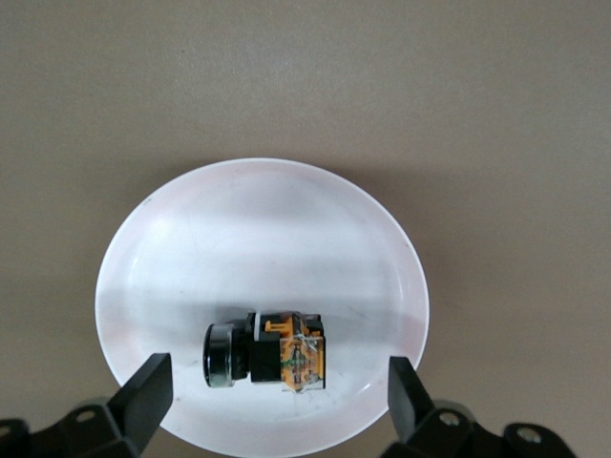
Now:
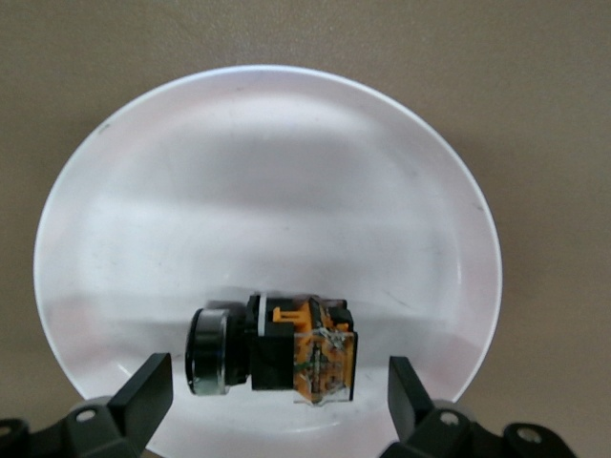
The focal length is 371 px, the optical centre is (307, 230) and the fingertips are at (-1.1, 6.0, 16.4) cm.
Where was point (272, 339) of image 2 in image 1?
[264, 343]
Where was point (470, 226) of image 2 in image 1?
[404, 259]
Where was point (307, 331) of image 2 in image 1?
[290, 337]
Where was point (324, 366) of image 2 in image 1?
[302, 362]
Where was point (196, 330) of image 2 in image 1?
[210, 339]
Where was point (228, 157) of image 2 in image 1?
[230, 215]
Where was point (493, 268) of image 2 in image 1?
[422, 289]
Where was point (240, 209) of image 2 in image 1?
[239, 250]
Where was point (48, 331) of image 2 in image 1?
[101, 339]
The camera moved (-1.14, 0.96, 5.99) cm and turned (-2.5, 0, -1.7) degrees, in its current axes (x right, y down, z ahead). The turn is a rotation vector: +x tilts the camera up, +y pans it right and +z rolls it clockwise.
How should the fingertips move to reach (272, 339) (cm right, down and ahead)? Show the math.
Match in image 1: (264, 343)
Lens distortion: small
With the camera's turn undone = (264, 343) rotated by (2.5, 0, 1.7) degrees = (261, 324)
Shift in y = 324 − 339 = -15 px
Pixels from centre = 324 − 230 = 94 px
Depth = (focal length × move down − pixels from centre × move ahead) ÷ shift = (371 × 0.96 − 94 × 5.99) ÷ (-15) = (356.16 − 563.06) ÷ (-15) = -206.9 ÷ (-15) = 13.8 cm
Right of the camera = (x − centre x) × depth ÷ focal length = (272 − 307) × 13.8 ÷ 371 = -1.3 cm
Down from the camera = (y − centre y) × depth ÷ focal length = (339 − 230) × 13.8 ÷ 371 = 4.1 cm
Offset = (right, down, depth) − fingertips = (-1.3, 4.1, 13.8) − (-1.1, 6.0, 16.4) = (-0.2, -1.9, -2.6) cm
Would closing now pinch that exact spot? no
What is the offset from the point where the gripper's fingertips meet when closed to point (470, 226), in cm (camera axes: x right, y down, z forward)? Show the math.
Match in image 1: (404, 259)
Lens distortion: small
With the camera's turn undone = (404, 259) rotated by (2.5, 0, 1.7) degrees = (403, 246)
Shift in x = 403 − 470 = -67 px
Pixels from centre = 403 − 307 = 96 px
Depth = (focal length × move right − pixels from centre × move ahead) ÷ shift = (371 × (-1.14) − 96 × 5.99) ÷ (-67) = (-422.94 − 575.04) ÷ (-67) = -997.98 ÷ (-67) = 14.9 cm
Right of the camera = (x − centre x) × depth ÷ focal length = (470 − 307) × 14.9 ÷ 371 = 6.5 cm
Down from the camera = (y − centre y) × depth ÷ focal length = (226 − 230) × 14.9 ÷ 371 = -0.2 cm
Offset = (right, down, depth) − fingertips = (6.5, -0.2, 14.9) − (-1.1, 6.0, 16.4) = (7.6, -6.2, -1.5) cm
Would closing now pinch that exact spot? no
